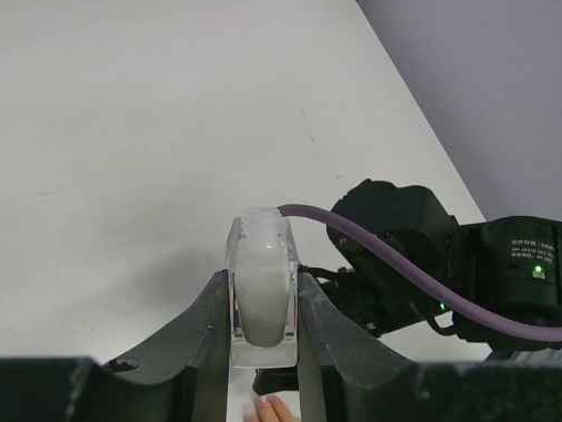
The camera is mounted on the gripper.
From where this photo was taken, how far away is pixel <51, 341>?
Maybe 371 mm.
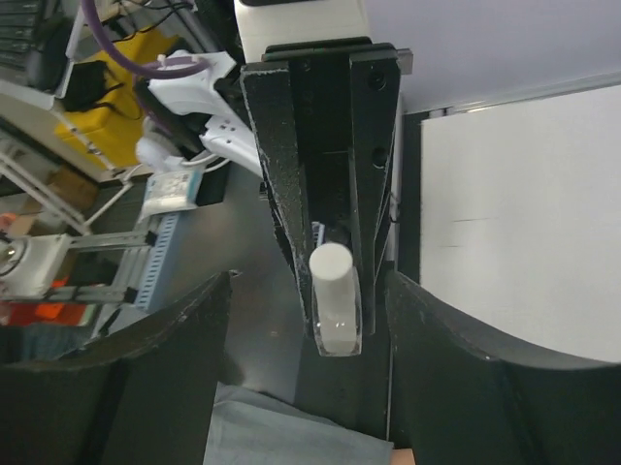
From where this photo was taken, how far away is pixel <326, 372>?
Maybe 515 mm.
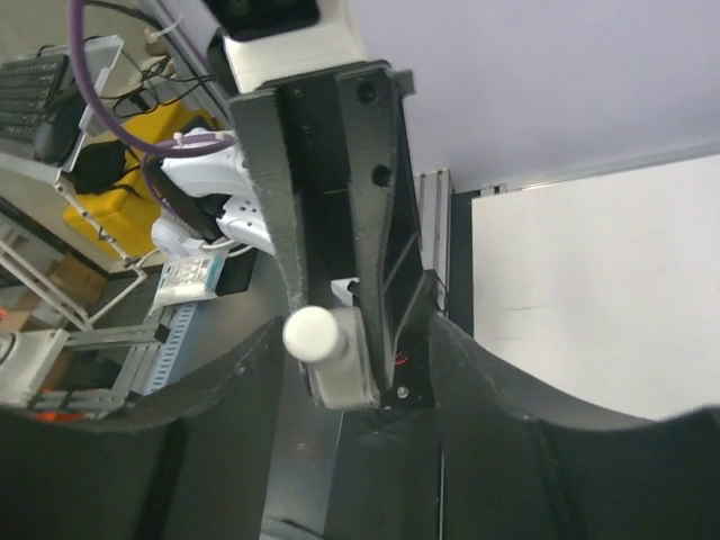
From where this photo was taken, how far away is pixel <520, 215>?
Maybe 638 mm.
